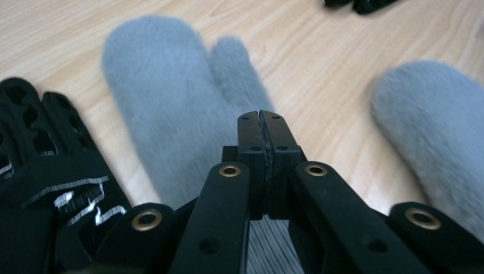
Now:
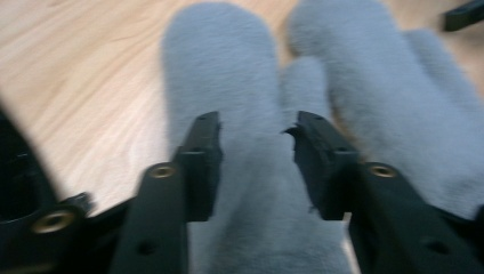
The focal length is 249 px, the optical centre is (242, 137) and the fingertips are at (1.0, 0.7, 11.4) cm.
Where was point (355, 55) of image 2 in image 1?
[458, 148]
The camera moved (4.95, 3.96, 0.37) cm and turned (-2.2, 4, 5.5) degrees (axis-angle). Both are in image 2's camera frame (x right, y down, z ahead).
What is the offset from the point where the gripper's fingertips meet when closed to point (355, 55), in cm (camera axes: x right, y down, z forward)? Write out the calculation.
In image 1: (458, 148)
Lens distortion: small
Corrected for the turn = (458, 148) rotated by (2.2, -4, -5.5) degrees = (429, 119)
Parallax in x = 429 - 355 = 74 px
Pixels from centre = 429 - 242 = 187 px
Depth = (focal length * move right - pixels from centre * move ahead) / parallax = (249 * 4.95 - 187 * 0.37) / 74 = (1232.55 - 69.19) / 74 = 1163.36 / 74 = 15.7 cm
Right of the camera = (x - centre x) * depth / focal length = (355 - 242) * 15.7 / 249 = 7.1 cm
Down from the camera = (y - centre y) * depth / focal length = (55 - 137) * 15.7 / 249 = -5.2 cm
From the fingertips = (right, down, depth) - fingertips = (7.1, -5.2, 15.7) - (1.0, 0.7, 11.4) = (6.1, -5.9, 4.3) cm
Between the fingers? no
